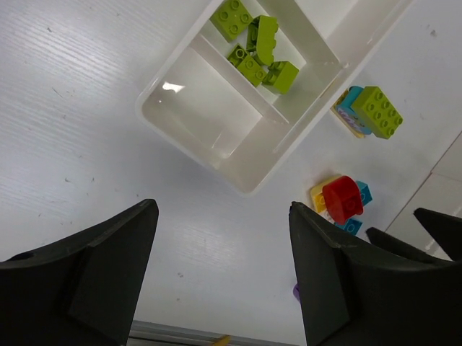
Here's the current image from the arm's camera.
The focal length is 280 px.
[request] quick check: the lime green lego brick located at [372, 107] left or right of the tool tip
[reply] Right, judging by the image.
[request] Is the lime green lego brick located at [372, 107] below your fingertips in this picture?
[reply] No.
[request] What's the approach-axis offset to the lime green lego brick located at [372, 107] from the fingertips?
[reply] 188 millimeters ahead.
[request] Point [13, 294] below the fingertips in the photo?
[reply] Yes.
